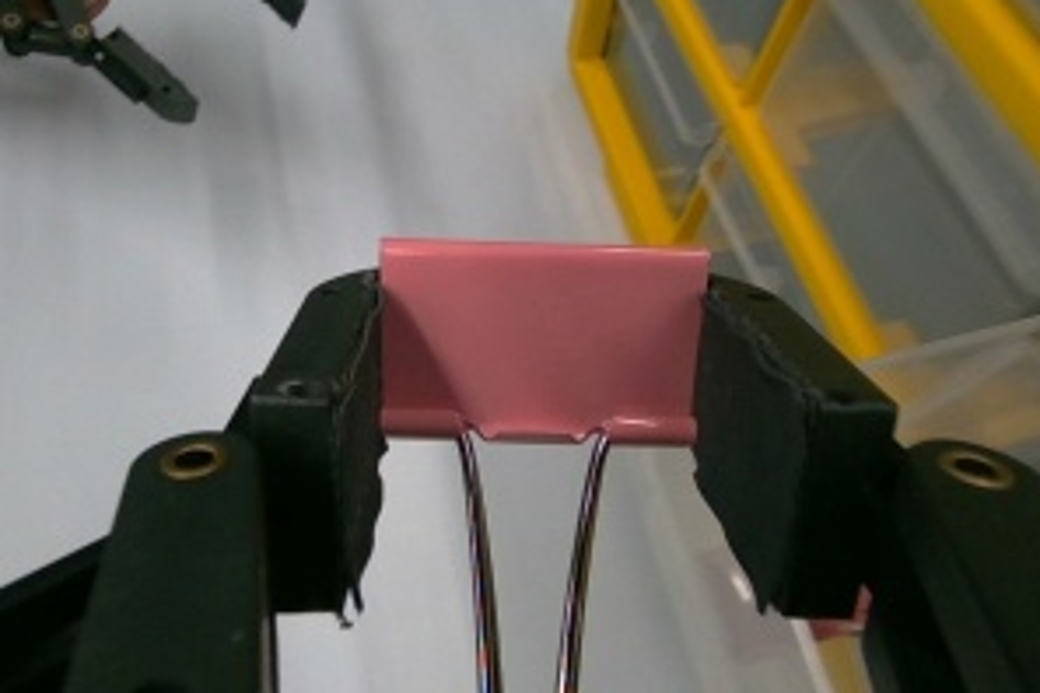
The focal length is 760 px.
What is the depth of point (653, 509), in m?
0.322
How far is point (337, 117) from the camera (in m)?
0.425
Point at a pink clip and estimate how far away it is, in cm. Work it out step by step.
Pixel: (541, 334)
Edge pixels: (539, 440), (545, 248)
Apparent span = sqrt((545 - 539)^2 + (440 - 248)^2) = 192 px
True span: about 2.5 cm
Distance = focal length * true span / apparent span = 760 * 2.5 / 192 = 9.9 cm
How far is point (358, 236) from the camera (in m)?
0.387
